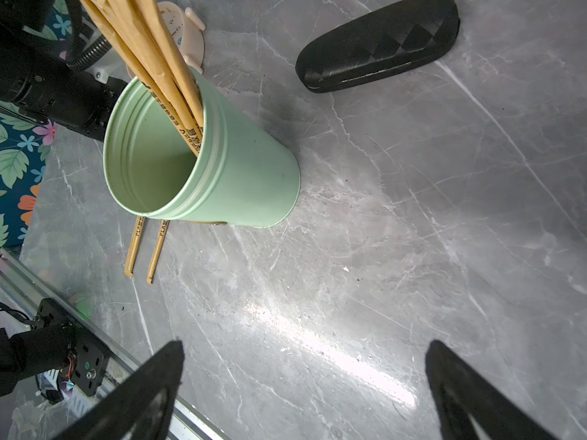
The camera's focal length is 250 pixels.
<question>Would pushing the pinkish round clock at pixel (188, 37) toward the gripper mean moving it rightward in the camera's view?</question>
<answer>Yes</answer>
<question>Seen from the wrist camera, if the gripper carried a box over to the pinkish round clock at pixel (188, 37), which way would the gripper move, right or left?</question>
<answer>Left</answer>
